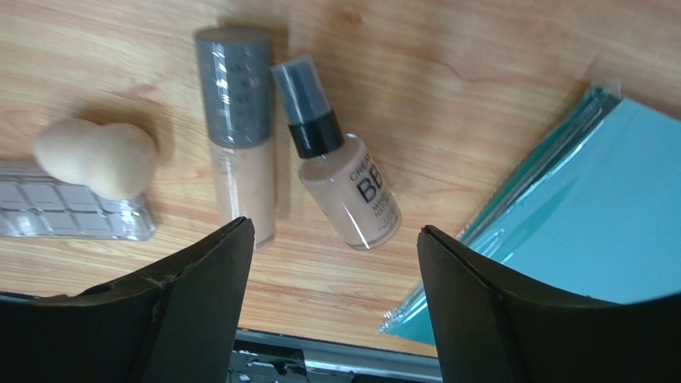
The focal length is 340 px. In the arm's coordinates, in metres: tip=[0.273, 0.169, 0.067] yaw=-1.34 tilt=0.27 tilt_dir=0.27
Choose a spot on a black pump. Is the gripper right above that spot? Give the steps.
Black pump: pixel (343, 179)
Where the gripper would land: (335, 213)
Gap right in the picture ≈ 0.004 m
Gap up in the picture ≈ 0.018 m
Picture right, in the arm's axes = (cos(yaw), sin(yaw)) = (cos(-1.34), sin(-1.34)) = (0.229, -0.973)
Picture up, in the arm's axes = (-sin(yaw), cos(yaw)) = (0.973, 0.229)
Move = gap right × picture right + gap up × picture up = 0.004 × (0.229, -0.973) + 0.018 × (0.973, 0.229) = (0.018, 0.000) m
Goal = tip + move = (0.273, 0.169) + (0.018, 0.000) = (0.291, 0.169) m
Distance to move = √(0.018² + 0.000²) = 0.018 m
Lined up (within 0.02 m)? 0.018 < 0.02, so yes
